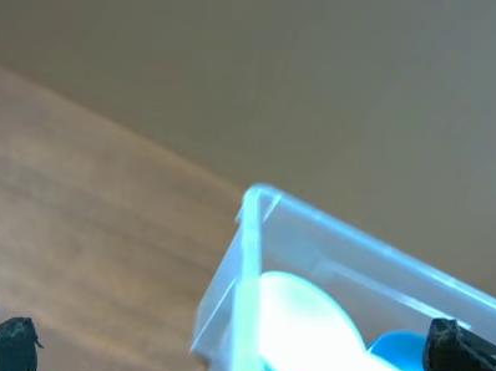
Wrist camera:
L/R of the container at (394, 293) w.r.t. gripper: Right.
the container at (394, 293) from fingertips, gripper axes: Right: 161 mm, down: 193 mm, forward: 248 mm.
